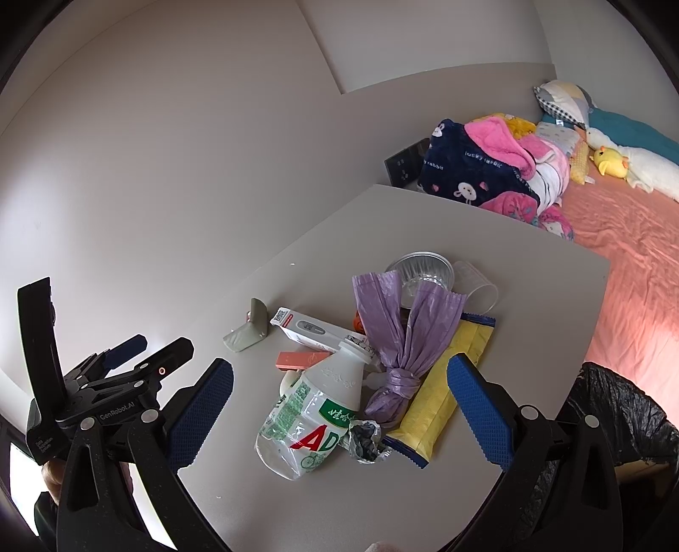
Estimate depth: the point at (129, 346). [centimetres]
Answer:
Looks like 19.3 cm.
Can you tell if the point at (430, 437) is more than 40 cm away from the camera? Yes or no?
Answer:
no
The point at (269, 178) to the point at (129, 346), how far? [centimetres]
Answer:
roughly 34.9 cm
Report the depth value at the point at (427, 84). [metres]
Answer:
Roughly 0.505 m.
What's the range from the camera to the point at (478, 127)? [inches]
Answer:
Roughly 16.9 in.
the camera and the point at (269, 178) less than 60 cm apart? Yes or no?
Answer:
yes
